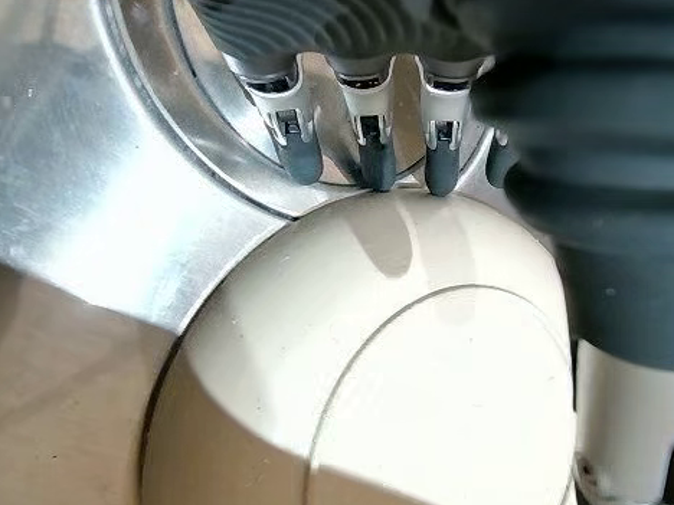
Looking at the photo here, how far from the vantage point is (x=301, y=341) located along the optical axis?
0.499 feet

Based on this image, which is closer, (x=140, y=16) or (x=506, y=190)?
(x=506, y=190)

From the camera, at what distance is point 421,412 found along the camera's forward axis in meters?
0.157

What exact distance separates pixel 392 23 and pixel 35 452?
0.179 m

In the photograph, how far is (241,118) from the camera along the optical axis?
18.3cm

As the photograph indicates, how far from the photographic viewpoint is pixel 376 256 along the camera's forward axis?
0.164 meters

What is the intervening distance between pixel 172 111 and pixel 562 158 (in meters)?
0.154

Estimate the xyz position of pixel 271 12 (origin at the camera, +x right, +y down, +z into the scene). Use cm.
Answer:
(-1.2, -4.4, 8.8)

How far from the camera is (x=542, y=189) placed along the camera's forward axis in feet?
0.193

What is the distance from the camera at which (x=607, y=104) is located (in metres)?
0.047

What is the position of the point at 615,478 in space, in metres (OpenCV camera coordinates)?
(0.047, 0.038, 0.068)

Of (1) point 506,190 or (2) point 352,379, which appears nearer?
(1) point 506,190

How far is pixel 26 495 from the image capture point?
166 mm

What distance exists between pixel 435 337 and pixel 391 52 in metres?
0.101

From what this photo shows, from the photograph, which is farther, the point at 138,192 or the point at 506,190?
the point at 138,192

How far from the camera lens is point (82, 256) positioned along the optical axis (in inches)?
6.58

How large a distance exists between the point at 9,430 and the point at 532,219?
0.181 m

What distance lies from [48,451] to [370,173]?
15.4 centimetres

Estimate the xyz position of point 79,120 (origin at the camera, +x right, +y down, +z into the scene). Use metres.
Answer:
(-0.083, -0.043, 0.163)

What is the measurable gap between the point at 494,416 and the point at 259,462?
0.295 feet

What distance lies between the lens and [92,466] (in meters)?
0.174
